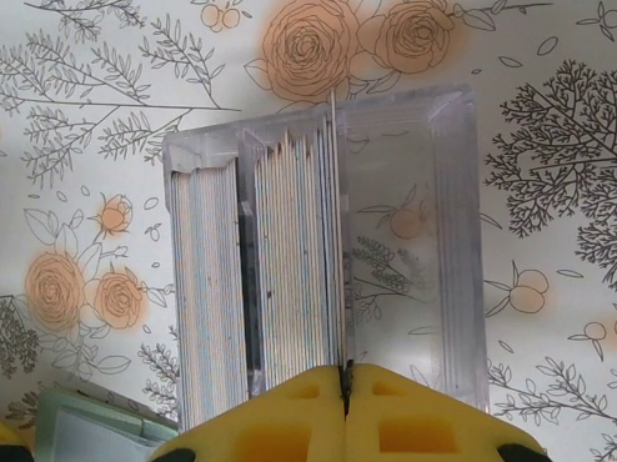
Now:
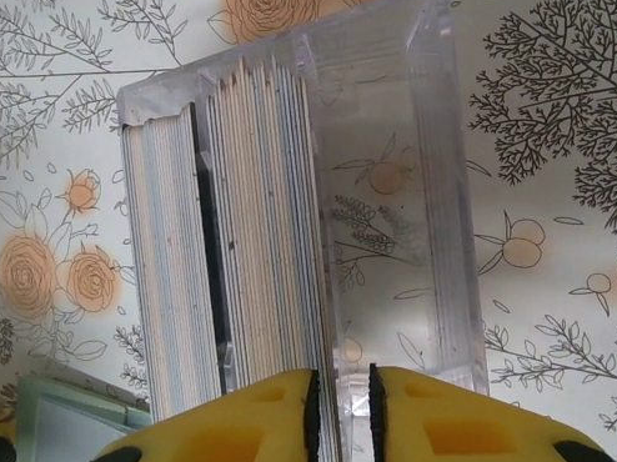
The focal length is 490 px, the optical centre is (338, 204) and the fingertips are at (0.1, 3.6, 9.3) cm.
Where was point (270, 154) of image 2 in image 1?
[307, 219]
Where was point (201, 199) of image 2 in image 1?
[240, 244]
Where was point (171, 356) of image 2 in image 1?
[205, 380]
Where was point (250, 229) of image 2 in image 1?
[286, 280]
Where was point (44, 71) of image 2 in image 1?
[83, 100]
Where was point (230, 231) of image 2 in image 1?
[269, 282]
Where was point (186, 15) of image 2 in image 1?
[224, 59]
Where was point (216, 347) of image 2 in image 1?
[247, 374]
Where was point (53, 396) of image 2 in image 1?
[72, 408]
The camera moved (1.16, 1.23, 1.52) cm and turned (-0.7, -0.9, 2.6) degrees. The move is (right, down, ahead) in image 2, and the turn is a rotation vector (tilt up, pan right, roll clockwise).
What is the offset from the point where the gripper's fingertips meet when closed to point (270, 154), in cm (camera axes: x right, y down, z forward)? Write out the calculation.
In image 1: (307, 219)
Lens distortion: small
With the camera's turn undone = (307, 219) rotated by (0.7, 0.9, -2.6) degrees = (315, 214)
Parallax in y = 214 - 154 = 60 px
Pixels from centre = 214 - 204 = 10 px
Depth = (focal length * move down - pixels from centre * move ahead) / parallax = (490 * 1.23 - 10 * 1.52) / 60 = (602.7 - 15.2) / 60 = 587.5 / 60 = 9.8 cm
Right of the camera = (x - centre x) * depth / focal length = (270 - 338) * 9.8 / 490 = -1.4 cm
Down from the camera = (y - centre y) * depth / focal length = (154 - 204) * 9.8 / 490 = -1.0 cm
From the fingertips = (right, down, depth) - fingertips = (-1.4, -1.0, 9.8) - (0.1, 3.6, 9.3) = (-1.5, -4.6, 0.5) cm
Between the fingers? no
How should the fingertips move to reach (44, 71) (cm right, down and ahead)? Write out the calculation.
In image 1: (83, 100)
Lens distortion: small
With the camera's turn undone = (83, 100) rotated by (0.7, 0.9, -2.6) degrees = (88, 106)
Parallax in x = 88 - 44 = 44 px
Pixels from centre = 88 - 338 = -250 px
Depth = (focal length * move right - pixels from centre * move ahead) / parallax = (490 * 1.16 - (-250) * 1.52) / 44 = (568.4 - (-380)) / 44 = 948.4 / 44 = 21.6 cm
Right of the camera ≈ -13.2 cm
Down from the camera ≈ -5.9 cm
From the fingertips = (right, down, depth) - fingertips = (-13.2, -5.9, 21.6) - (0.1, 3.6, 9.3) = (-13.3, -9.5, 12.3) cm
Between the fingers? no
